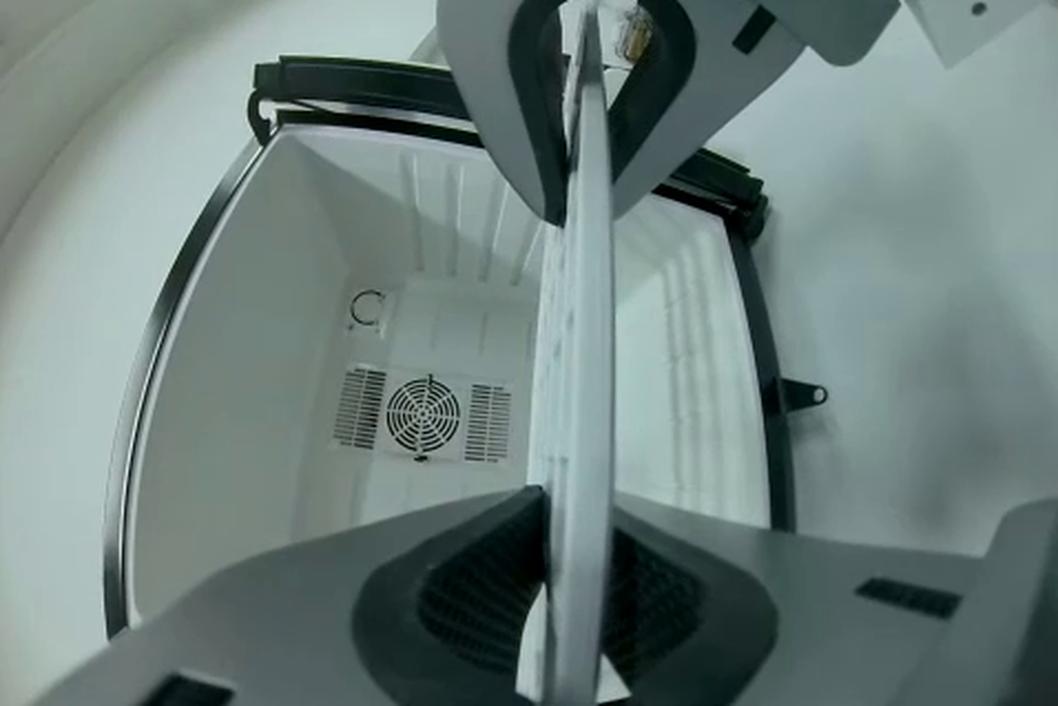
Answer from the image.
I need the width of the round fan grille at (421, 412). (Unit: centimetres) 8.6 centimetres
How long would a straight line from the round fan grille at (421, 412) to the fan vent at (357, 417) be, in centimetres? 7.6 centimetres
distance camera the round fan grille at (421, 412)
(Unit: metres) 0.374 metres
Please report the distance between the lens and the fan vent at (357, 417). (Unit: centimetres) 35.2 centimetres
